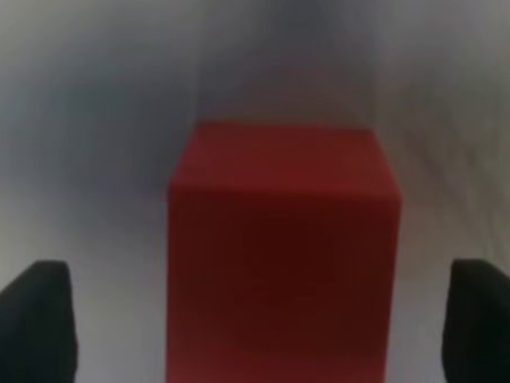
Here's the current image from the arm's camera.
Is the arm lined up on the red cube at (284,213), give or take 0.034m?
Yes.
